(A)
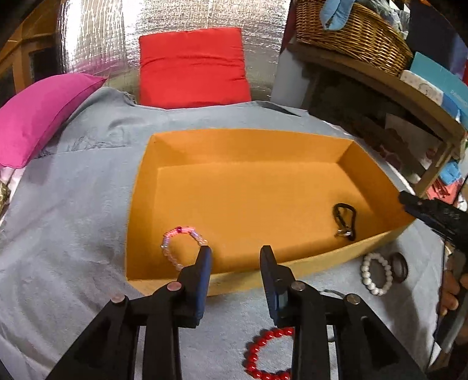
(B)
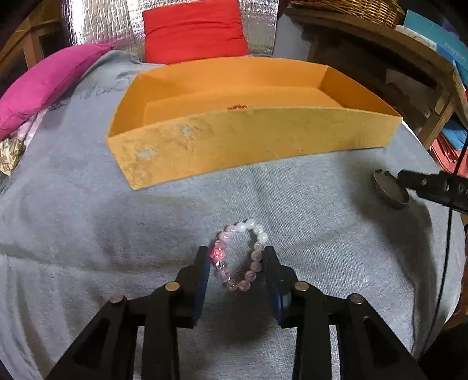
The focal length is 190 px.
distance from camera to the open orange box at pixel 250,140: 6.1 inches.
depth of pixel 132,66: 15.6 inches.
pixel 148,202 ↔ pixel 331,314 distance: 6.3 inches.
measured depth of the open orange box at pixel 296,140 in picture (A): 11.1 inches.
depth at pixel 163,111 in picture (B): 9.9 inches.
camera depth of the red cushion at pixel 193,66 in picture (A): 21.5 inches.
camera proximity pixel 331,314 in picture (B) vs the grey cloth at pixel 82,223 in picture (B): Pixel 331,314 in picture (B).
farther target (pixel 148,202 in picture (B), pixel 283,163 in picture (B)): Pixel 283,163 in picture (B).
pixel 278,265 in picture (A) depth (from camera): 3.6 inches.
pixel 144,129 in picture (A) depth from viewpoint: 14.2 inches.
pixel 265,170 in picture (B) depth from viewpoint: 6.9 inches.
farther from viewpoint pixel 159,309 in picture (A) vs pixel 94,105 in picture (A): Pixel 94,105 in picture (A).
